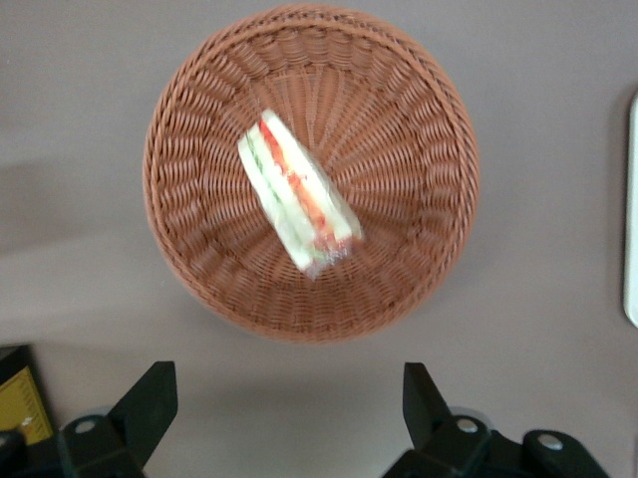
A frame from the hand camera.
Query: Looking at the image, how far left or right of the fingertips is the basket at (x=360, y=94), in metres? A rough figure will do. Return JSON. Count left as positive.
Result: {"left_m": -0.05}
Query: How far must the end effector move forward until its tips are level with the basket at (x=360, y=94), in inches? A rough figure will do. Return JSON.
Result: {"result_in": 9}
